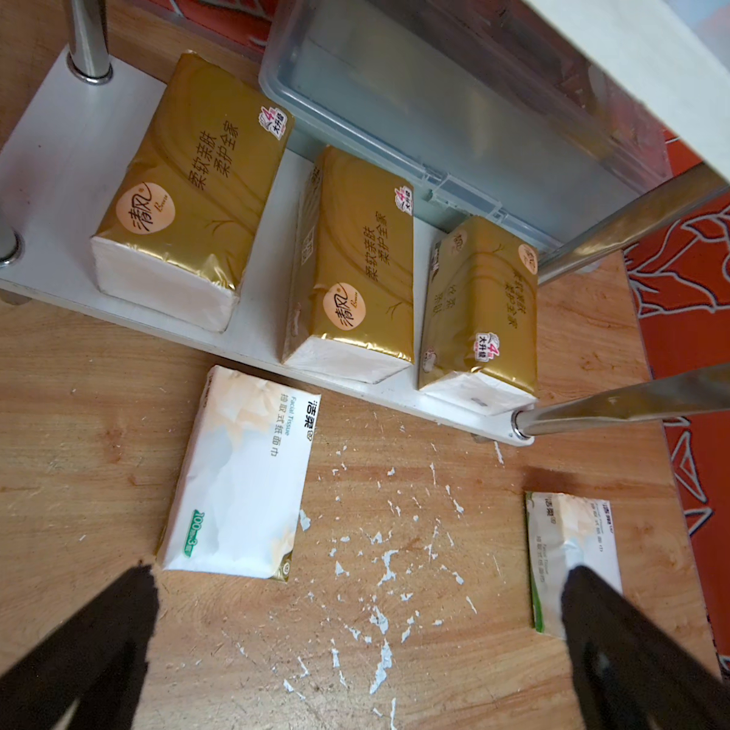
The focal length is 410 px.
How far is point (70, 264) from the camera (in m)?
0.274
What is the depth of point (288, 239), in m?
0.363
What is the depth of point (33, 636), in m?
0.262
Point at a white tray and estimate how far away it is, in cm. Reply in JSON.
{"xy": [56, 173], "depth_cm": 28.6}
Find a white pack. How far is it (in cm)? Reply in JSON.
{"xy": [231, 525], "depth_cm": 28.3}
